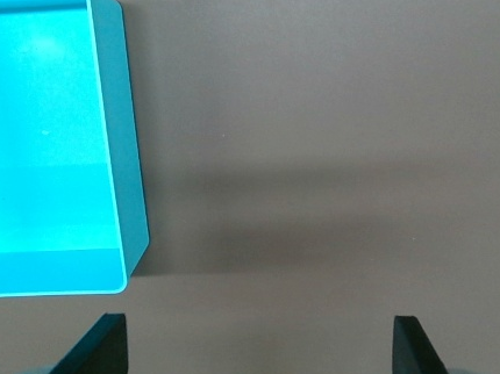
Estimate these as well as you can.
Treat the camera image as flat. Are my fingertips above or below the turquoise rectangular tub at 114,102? Below.
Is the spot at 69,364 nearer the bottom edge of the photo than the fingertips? Yes.
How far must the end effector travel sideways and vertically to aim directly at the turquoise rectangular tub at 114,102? 17.5 centimetres to the left, 8.8 centimetres up.
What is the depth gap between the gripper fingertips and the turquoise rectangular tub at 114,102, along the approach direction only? Approx. 31.6 centimetres.
